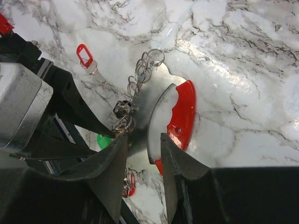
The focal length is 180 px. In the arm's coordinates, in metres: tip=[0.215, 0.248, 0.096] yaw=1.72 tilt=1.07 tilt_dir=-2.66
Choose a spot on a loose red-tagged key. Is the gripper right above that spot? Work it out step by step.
Loose red-tagged key: pixel (85, 55)
Where the gripper would land: (179, 135)
Gap right in the image ≈ -0.167 m
Gap up in the image ≈ 0.135 m
Image right, in the arm's axes = (cos(yaw), sin(yaw)) = (cos(1.72), sin(1.72)) = (-0.149, 0.989)
Image up, in the arm's axes = (-sin(yaw), cos(yaw)) = (-0.989, -0.149)
Move = gap right × image right + gap up × image up = -0.167 × (-0.149, 0.989) + 0.135 × (-0.989, -0.149) = (-0.109, -0.185) m
Target = tip + move = (0.215, 0.248) + (-0.109, -0.185) = (0.106, 0.063) m
Length of the move = √((-0.109)² + (-0.185)²) = 0.215 m
Lined up (within 0.02 m)? 0.215 ≥ 0.02, so no
